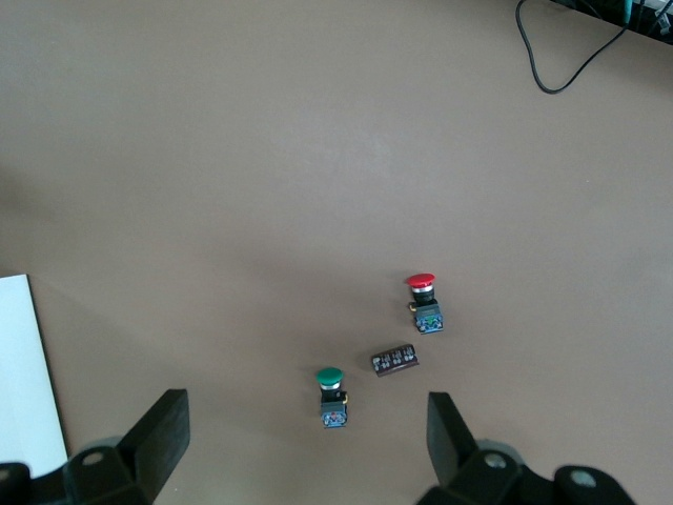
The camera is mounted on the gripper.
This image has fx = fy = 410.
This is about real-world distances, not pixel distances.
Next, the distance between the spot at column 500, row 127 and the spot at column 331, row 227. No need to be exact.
Just about 27 cm.
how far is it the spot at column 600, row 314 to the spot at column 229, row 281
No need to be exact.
That's roughly 53 cm.
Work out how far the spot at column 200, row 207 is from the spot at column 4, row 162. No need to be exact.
It comes to 30 cm.
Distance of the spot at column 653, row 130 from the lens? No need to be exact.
About 54 cm from the camera.
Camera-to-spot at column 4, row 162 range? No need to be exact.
The camera is 59 cm from the spot at column 4, row 162.
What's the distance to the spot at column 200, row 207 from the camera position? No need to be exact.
Roughly 58 cm from the viewpoint.
